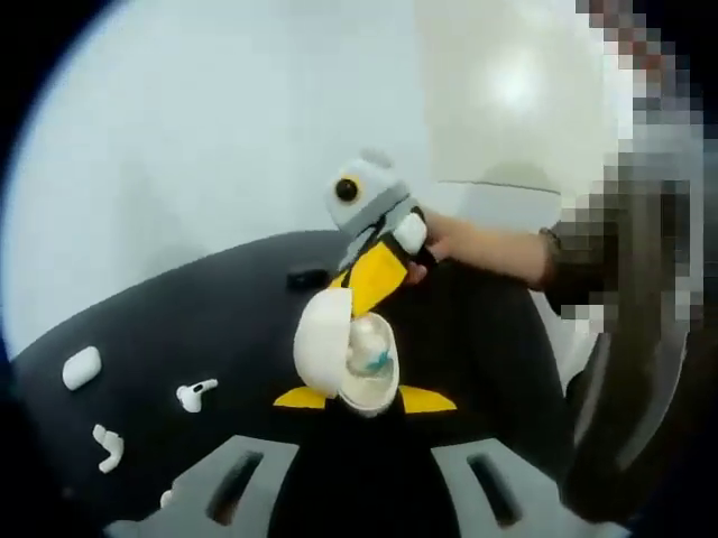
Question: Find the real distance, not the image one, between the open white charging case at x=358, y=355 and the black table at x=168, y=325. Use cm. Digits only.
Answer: 23.8

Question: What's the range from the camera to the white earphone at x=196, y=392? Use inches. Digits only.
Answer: 3.9

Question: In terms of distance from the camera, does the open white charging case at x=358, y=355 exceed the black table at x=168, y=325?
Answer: No

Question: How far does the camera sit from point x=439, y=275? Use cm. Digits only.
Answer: 31.3

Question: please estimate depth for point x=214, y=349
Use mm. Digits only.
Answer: 162

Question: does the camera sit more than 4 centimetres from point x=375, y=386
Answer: Yes

